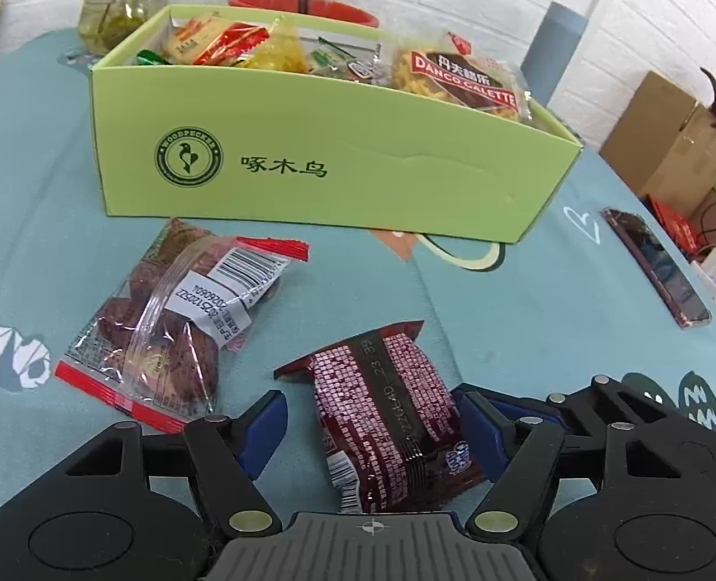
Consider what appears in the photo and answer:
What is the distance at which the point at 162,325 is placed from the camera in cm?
14.6

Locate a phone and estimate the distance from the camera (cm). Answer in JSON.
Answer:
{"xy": [654, 265], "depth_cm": 34.2}

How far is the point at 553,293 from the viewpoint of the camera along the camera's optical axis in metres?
0.271

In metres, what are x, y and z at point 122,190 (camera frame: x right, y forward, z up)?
(-0.130, 0.198, 0.055)

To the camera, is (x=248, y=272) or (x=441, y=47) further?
(x=441, y=47)

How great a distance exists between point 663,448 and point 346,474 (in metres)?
0.103

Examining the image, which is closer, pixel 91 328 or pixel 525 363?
pixel 91 328

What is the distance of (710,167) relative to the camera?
2.098 feet

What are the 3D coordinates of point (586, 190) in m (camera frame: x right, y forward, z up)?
(0.262, 0.421, 0.118)

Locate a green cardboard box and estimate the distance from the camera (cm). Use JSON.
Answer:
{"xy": [335, 176], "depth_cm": 22.3}

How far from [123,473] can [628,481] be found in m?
0.100

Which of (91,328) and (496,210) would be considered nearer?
(91,328)

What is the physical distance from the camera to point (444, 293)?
240 mm

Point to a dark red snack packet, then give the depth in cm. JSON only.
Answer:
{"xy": [385, 415], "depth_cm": 14.8}

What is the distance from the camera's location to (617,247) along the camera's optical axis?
1.162 ft

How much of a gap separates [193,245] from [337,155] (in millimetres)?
90

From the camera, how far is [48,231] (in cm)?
19.1

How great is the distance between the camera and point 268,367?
178 millimetres

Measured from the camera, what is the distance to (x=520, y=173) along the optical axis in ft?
0.783

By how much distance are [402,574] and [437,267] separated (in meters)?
0.217
